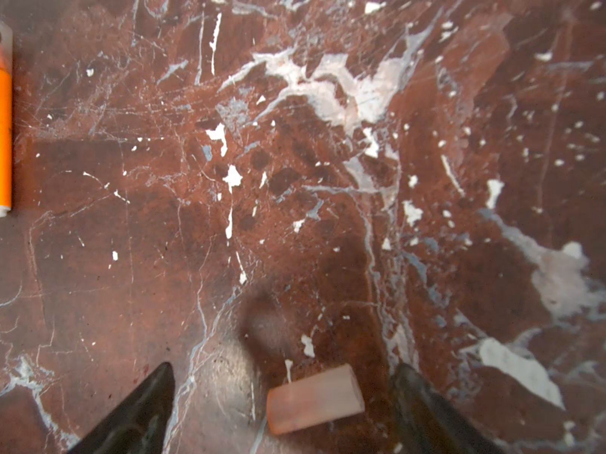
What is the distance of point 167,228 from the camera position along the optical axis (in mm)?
131

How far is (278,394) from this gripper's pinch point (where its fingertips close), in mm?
21

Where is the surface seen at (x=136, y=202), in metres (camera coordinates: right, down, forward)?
(-0.095, -0.013, 0.137)

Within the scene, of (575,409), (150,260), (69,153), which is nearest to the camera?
(575,409)

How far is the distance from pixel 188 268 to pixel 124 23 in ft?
0.492

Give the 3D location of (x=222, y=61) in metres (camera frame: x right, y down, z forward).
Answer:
(-0.043, -0.082, 0.132)

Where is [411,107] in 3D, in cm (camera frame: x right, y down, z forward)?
(4.4, -4.6, 11.0)

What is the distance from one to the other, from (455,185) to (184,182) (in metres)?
0.125

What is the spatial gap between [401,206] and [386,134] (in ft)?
0.096

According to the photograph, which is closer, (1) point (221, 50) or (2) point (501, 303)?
(2) point (501, 303)

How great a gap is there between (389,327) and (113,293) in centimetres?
14.4

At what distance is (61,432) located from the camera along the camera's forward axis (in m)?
0.135

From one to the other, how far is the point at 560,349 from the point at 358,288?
0.067 meters

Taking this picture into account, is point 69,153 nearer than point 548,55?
No

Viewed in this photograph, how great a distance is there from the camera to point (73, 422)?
0.439 feet

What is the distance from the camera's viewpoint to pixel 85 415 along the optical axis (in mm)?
133

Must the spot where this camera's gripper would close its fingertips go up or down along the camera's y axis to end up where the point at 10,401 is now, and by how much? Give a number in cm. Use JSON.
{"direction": "down", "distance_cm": 5.4}

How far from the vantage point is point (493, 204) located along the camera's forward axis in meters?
0.101

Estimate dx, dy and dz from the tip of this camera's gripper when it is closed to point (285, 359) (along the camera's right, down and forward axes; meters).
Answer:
(0.001, 0.003, 0.018)

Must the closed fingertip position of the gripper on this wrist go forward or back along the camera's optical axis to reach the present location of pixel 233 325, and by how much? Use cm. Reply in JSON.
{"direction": "forward", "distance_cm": 2.5}

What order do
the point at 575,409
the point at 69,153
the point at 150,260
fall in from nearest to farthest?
the point at 575,409 < the point at 150,260 < the point at 69,153

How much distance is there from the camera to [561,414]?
0.092 m

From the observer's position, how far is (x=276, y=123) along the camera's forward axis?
0.402 ft

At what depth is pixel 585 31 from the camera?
3.95 inches

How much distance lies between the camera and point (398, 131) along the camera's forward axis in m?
0.110

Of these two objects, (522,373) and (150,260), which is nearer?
(522,373)

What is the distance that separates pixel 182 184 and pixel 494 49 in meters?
0.146
